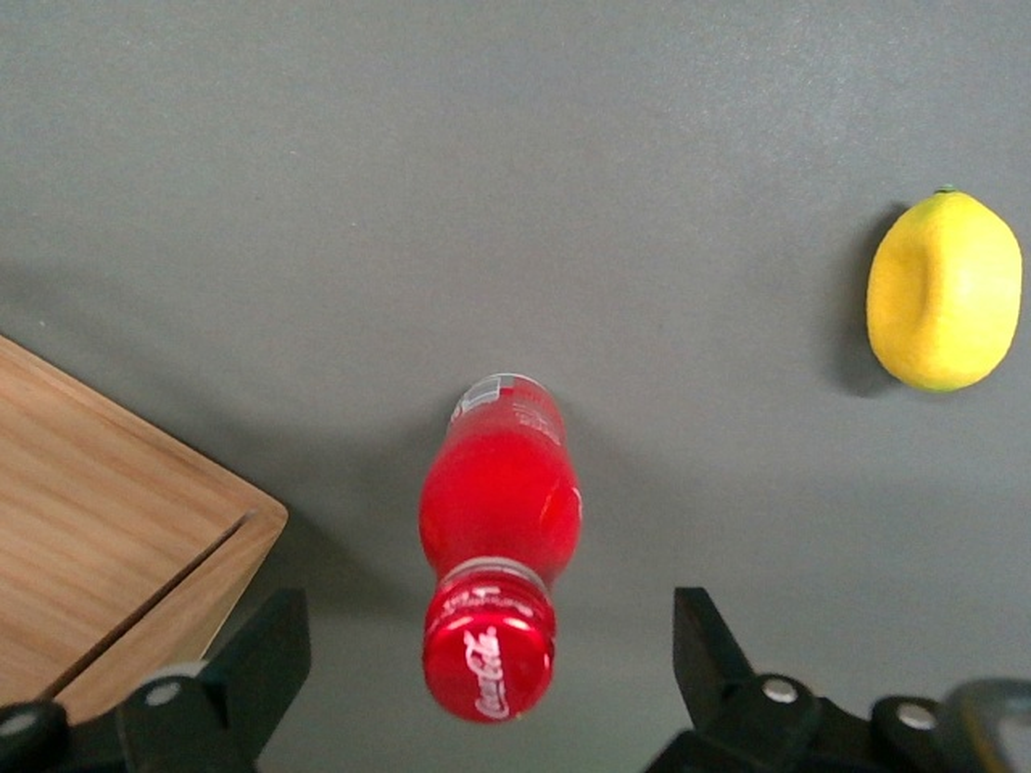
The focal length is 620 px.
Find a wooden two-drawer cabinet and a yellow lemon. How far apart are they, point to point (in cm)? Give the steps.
Wooden two-drawer cabinet: at (99, 516), depth: about 21.9 cm
Yellow lemon: at (944, 290), depth: about 24.9 cm
Offset in the image plane: about 33.2 cm
Depth offset = 24.9 - 21.9 = 3.0 cm
Total distance = sqrt(offset in the image plane^2 + depth offset^2) = sqrt(33.2^2 + 3.0^2) = 33.3 cm
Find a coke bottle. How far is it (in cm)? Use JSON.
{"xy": [495, 516], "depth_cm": 16.3}
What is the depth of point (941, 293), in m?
0.250
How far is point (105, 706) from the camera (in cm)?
16.6
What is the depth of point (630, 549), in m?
0.319
